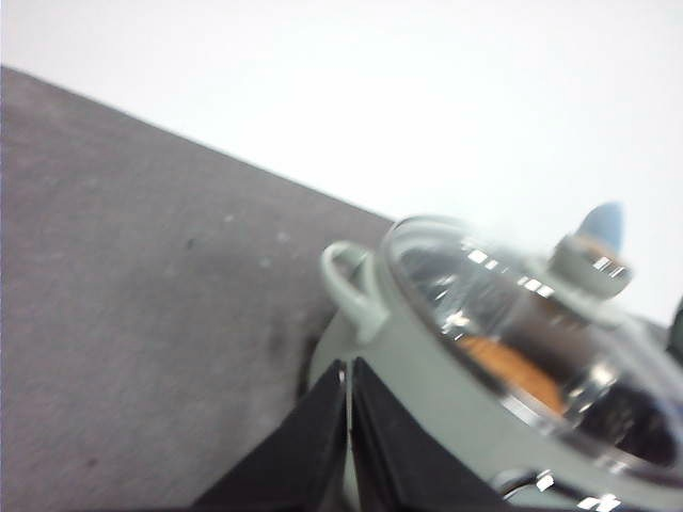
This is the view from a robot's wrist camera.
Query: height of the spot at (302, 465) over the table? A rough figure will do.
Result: Roughly 204 millimeters.
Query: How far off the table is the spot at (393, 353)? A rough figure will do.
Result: Roughly 112 millimeters.
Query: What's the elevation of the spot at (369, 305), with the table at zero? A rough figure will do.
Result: Roughly 123 millimeters.
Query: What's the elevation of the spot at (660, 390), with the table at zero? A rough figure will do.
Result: Roughly 127 millimeters.
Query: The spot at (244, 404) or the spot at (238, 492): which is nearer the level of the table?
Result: The spot at (244, 404).
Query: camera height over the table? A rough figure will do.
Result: Roughly 255 millimeters.
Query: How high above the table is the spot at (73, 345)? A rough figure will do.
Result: Roughly 0 millimeters.
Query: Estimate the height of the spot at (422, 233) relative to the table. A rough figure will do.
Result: Roughly 137 millimeters.
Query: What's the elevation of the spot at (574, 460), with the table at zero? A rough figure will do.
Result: Roughly 130 millimeters.
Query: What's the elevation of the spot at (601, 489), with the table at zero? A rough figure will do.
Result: Roughly 123 millimeters.
